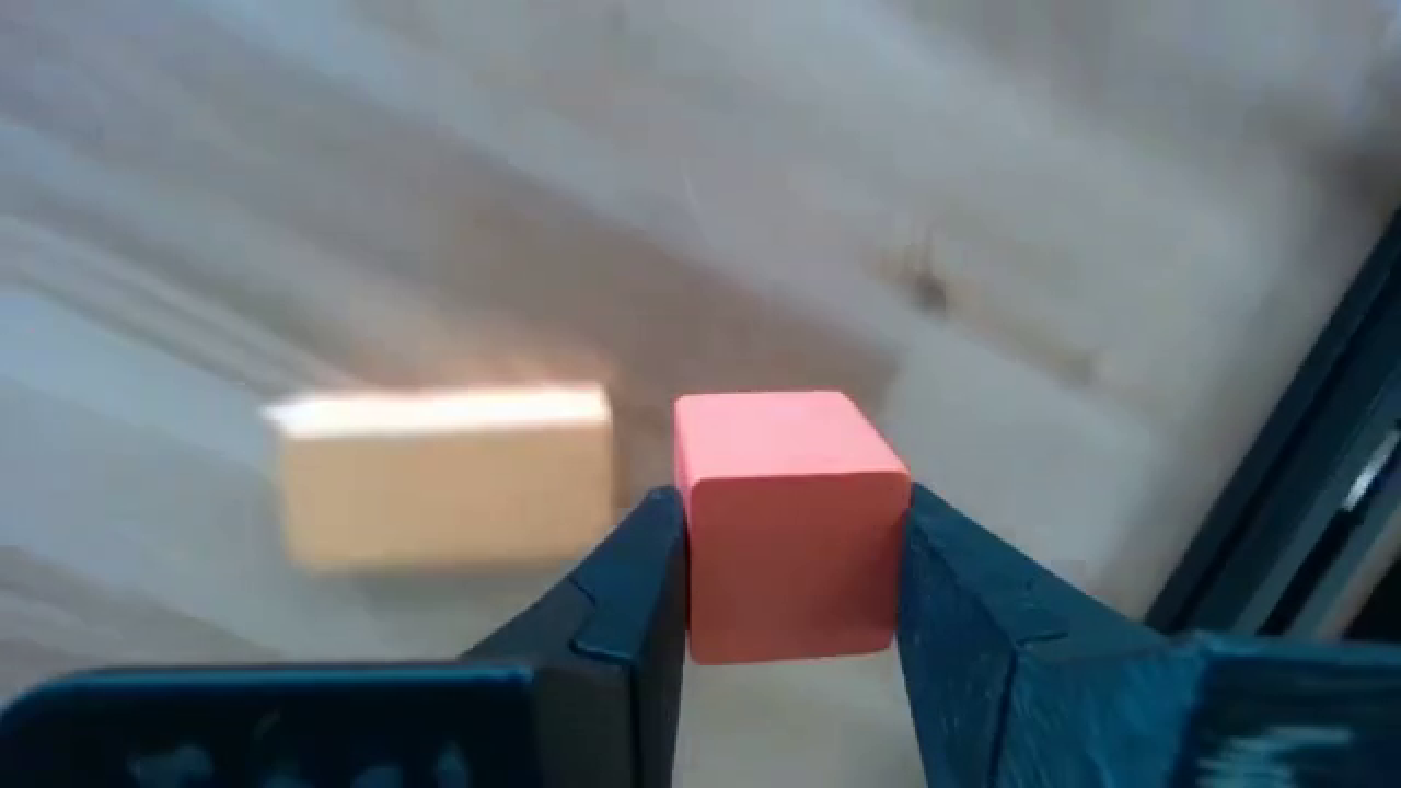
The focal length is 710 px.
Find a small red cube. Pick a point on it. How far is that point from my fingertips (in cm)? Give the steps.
Where the fingertips would meet: at (783, 517), depth ~ 10.9 cm
Small red cube: at (789, 522), depth ~ 9.4 cm
Forward = object depth - fingertip depth = 9.4 - 10.9 = -1.5 cm
Right of the fingertips ~ -0.1 cm
Down from the fingertips ~ -0.2 cm
Straight-line distance = sqrt(forward**2 + right**2 + down**2) = sqrt((-1.5)**2 + (-0.1)**2 + (-0.2)**2) = 1.5 cm
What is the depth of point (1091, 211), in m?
0.151
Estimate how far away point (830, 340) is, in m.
0.151
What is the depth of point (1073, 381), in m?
0.159
